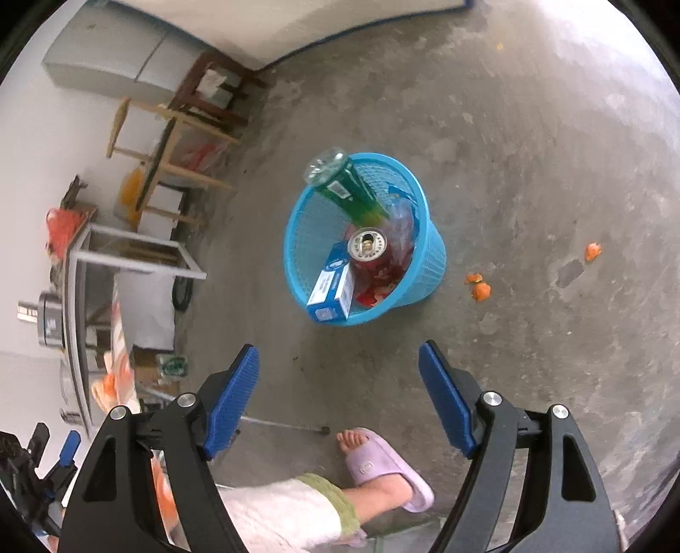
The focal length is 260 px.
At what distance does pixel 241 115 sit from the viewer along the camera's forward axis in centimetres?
123.7

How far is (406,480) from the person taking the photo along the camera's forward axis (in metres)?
0.415

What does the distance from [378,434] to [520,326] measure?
0.368m

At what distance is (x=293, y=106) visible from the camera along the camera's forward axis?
2.930ft

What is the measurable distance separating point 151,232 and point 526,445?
2021mm

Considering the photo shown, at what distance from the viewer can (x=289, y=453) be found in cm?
66.6

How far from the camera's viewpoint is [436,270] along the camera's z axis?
1.271ft

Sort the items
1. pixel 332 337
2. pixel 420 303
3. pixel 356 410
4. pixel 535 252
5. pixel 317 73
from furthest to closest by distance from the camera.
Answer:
pixel 317 73
pixel 332 337
pixel 356 410
pixel 420 303
pixel 535 252

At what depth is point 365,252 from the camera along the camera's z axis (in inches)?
14.54

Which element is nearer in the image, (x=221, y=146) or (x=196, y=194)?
(x=221, y=146)

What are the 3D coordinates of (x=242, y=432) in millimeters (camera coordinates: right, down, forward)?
(-355, 574, 826)

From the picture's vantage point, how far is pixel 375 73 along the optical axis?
0.627 meters

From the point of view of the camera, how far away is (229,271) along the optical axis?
101.1 centimetres

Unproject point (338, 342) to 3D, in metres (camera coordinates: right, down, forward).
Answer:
(0.003, 0.145, 0.606)

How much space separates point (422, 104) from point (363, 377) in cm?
67.0

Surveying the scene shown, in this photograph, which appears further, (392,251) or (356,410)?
(356,410)
